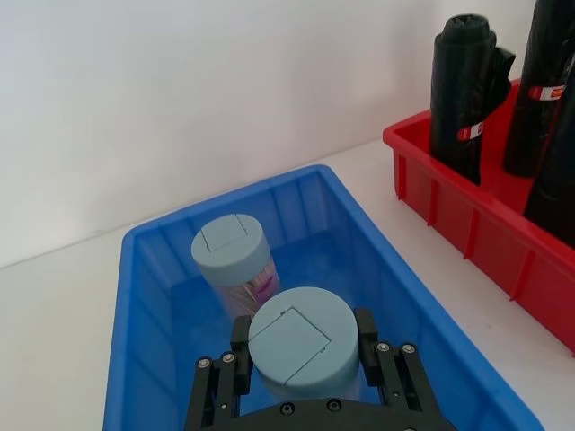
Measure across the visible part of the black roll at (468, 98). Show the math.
Physical span ≈ 4.6 cm
Edge pixels: (431, 93), (500, 103)
Span in the image = √((500 − 431)² + (103 − 93)²) = 70 px
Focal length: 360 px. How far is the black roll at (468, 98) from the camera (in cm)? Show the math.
Distance = focal length × physical span / span in the image = 360 × 4.6 / 70 = 23.7 cm
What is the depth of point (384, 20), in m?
0.37
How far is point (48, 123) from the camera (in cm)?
31.9
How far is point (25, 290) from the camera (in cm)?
34.8
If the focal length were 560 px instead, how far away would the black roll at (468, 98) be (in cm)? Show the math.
Distance = focal length × physical span / span in the image = 560 × 4.6 / 70 = 36.8 cm
